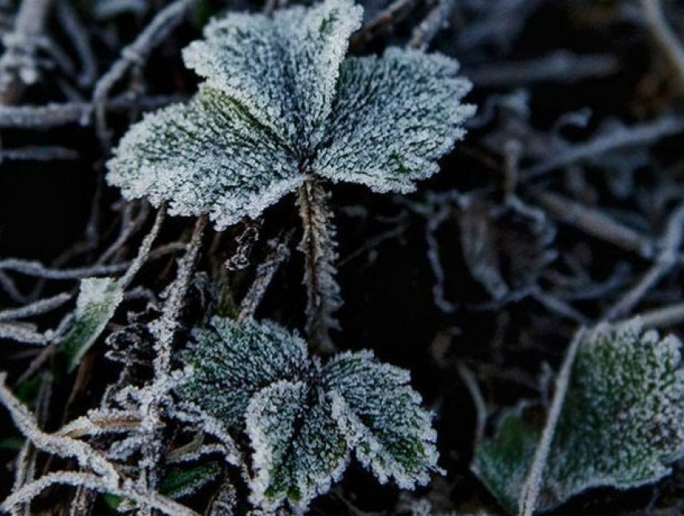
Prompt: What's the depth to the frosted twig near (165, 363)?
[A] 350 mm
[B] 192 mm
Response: [B]

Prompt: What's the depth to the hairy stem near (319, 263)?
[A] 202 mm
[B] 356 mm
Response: [A]

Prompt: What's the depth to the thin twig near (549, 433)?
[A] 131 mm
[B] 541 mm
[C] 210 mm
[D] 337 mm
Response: [C]

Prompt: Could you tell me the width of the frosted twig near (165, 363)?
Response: 3 mm.

